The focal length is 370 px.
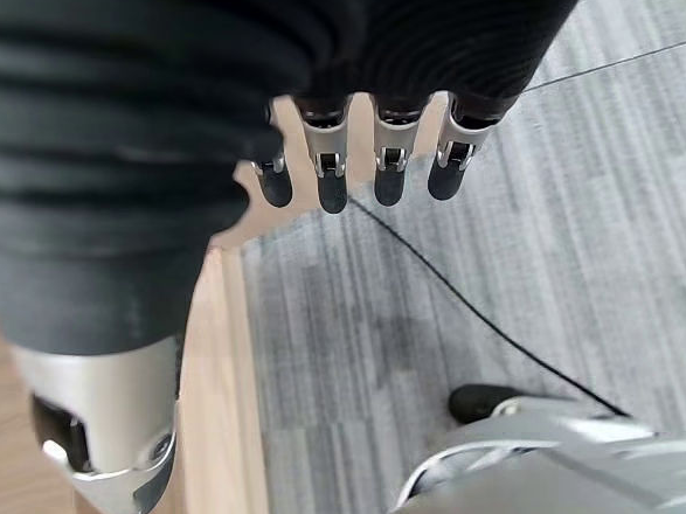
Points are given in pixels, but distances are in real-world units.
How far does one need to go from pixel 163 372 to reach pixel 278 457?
26.00 inches

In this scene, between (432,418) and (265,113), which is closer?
(265,113)

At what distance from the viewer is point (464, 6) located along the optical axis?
0.064 meters

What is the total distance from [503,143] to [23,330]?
695mm

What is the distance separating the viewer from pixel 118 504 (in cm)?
8.3

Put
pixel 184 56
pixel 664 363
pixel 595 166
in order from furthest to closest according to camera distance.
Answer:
pixel 595 166, pixel 664 363, pixel 184 56

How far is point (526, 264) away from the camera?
596mm

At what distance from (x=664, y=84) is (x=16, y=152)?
80.7 cm

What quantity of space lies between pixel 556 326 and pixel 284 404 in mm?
461

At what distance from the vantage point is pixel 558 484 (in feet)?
0.601

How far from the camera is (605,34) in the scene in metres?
0.644

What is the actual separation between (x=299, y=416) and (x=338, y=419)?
72mm

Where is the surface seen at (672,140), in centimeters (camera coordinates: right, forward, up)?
(48.3, 58.4, 16.9)

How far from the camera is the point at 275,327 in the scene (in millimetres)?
678

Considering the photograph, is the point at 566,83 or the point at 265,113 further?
the point at 566,83

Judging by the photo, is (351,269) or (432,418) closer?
(432,418)

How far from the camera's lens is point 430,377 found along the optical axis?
0.596m

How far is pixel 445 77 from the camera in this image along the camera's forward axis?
0.087 m

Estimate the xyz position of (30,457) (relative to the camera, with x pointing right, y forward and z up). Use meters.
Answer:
(-0.502, 0.534, -0.322)

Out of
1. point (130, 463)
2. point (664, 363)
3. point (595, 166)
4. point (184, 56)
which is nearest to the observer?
point (184, 56)

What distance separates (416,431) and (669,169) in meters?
0.540

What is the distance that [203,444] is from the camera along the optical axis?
58.7 cm

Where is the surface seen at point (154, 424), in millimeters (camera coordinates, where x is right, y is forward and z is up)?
(-40, 73, -36)
